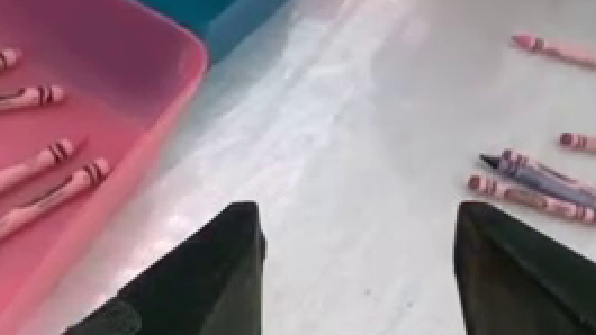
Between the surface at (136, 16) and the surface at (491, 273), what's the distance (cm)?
27.1 centimetres.

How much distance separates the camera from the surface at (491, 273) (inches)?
3.6 inches.

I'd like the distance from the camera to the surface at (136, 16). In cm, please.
33.0 centimetres.

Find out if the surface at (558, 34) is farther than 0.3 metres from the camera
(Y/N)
Y.

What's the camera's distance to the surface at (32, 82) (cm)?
35.9 centimetres.

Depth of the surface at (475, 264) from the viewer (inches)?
3.8 inches.

